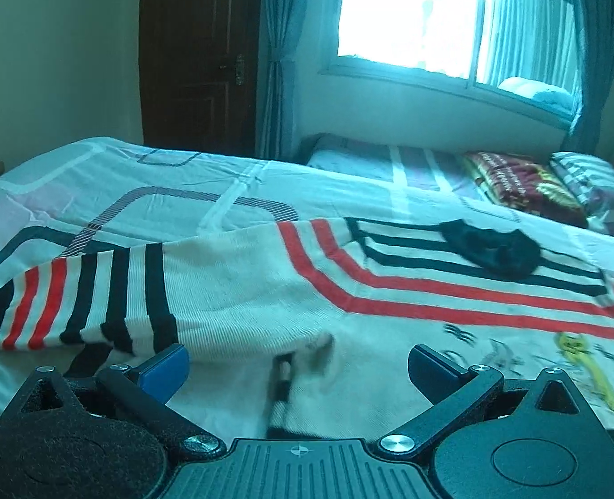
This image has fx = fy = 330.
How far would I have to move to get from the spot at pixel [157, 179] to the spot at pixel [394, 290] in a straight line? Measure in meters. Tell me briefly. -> Best guess: 0.409 meters.
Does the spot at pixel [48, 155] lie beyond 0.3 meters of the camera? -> yes
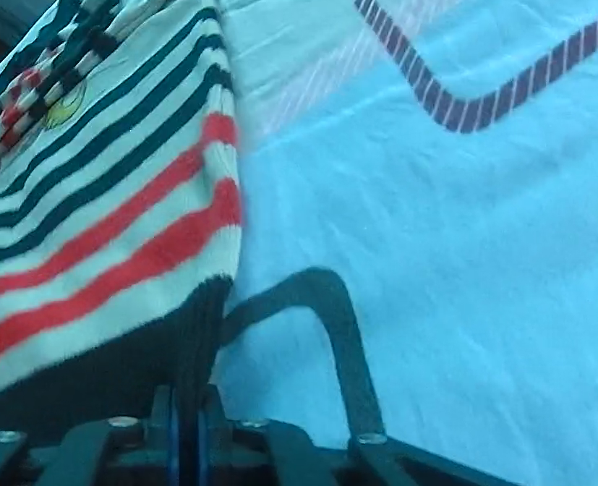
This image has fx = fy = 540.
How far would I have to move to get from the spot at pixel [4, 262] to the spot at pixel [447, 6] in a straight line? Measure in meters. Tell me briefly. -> Best guess: 0.259 meters.
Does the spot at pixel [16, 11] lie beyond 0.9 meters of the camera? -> yes
